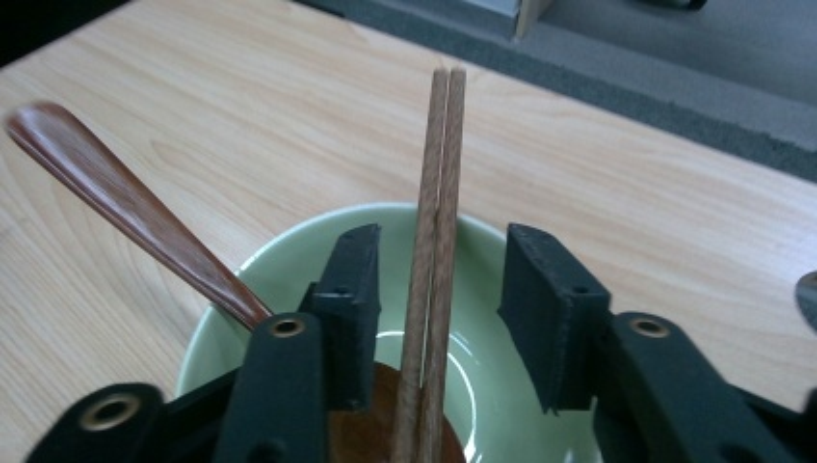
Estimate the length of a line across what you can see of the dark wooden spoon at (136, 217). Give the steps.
Physical size ≈ 1.4 cm
Edges: (124, 232), (155, 195)
Apparent size = √((155 − 124)² + (232 − 195)²) = 48 px
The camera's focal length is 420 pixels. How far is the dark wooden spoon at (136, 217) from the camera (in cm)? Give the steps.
Distance = focal length × physical size ÷ apparent size = 420 × 1.4 ÷ 48 = 12.2 cm
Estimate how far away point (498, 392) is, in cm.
16.1
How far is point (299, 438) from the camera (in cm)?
4.7
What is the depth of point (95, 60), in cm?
32.0
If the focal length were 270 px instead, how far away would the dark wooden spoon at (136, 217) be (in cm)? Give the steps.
Distance = focal length × physical size ÷ apparent size = 270 × 1.4 ÷ 48 = 7.9 cm
